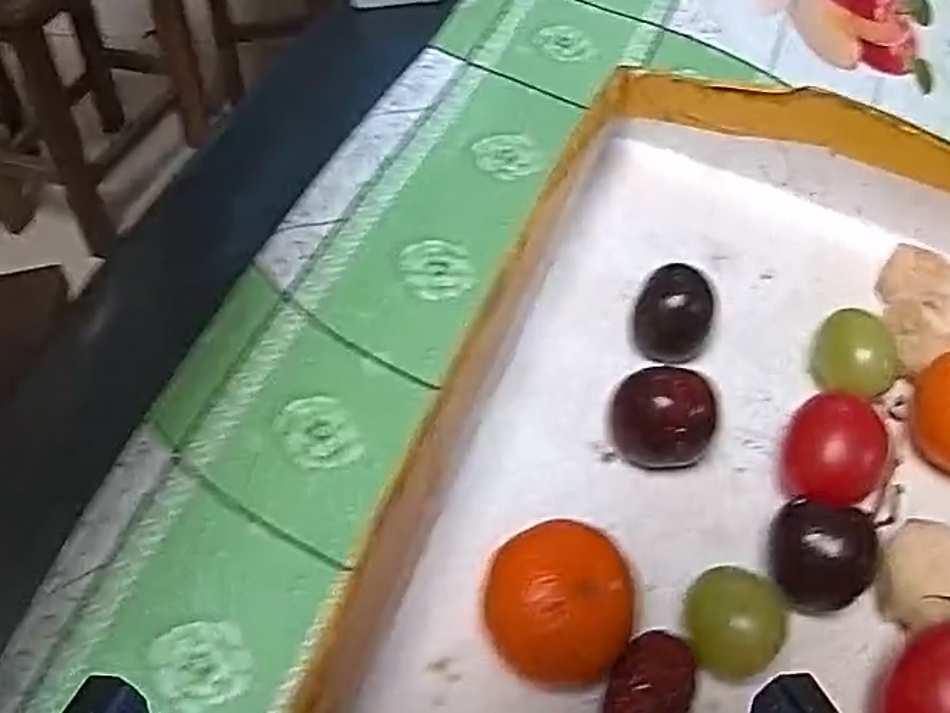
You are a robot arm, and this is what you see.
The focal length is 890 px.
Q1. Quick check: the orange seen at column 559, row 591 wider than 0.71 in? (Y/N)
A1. Y.

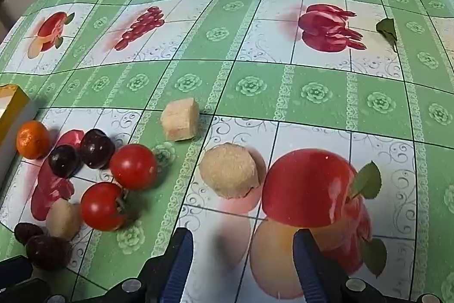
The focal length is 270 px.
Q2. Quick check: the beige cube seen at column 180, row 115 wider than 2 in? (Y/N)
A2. N.

